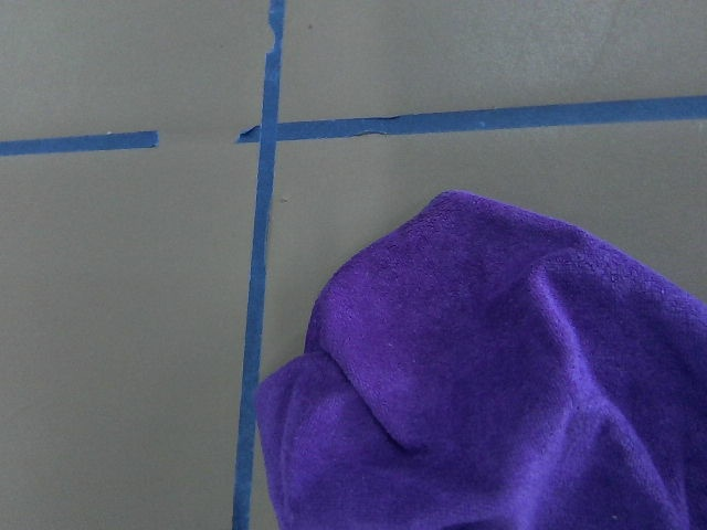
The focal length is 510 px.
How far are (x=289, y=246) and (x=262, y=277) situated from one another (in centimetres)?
2.3

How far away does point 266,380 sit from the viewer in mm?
252

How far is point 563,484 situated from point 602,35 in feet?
0.64

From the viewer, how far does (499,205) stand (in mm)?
233

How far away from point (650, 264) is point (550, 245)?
0.143ft

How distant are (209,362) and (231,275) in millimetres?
49

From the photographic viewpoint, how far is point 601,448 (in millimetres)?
196

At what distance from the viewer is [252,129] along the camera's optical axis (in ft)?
0.93

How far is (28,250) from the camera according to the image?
323 millimetres

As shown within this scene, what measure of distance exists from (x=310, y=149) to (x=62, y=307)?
0.18 metres

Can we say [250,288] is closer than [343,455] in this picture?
No

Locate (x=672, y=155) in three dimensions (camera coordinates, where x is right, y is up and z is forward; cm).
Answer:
(13.8, 4.7, 22.1)

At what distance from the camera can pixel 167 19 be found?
1.005ft

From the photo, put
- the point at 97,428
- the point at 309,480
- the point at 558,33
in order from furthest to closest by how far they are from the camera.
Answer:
the point at 97,428, the point at 558,33, the point at 309,480

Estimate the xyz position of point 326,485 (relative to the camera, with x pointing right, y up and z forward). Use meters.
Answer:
(-0.012, -0.093, 0.214)

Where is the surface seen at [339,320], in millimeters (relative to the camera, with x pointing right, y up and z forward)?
(-7, -27, 241)

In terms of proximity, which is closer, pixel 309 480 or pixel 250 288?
pixel 309 480

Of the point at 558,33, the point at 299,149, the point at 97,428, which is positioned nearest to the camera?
the point at 558,33

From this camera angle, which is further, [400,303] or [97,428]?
[97,428]

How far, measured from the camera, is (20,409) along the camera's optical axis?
0.31 m

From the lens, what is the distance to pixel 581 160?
0.23m

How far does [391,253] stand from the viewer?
9.65 inches

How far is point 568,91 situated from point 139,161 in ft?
0.78
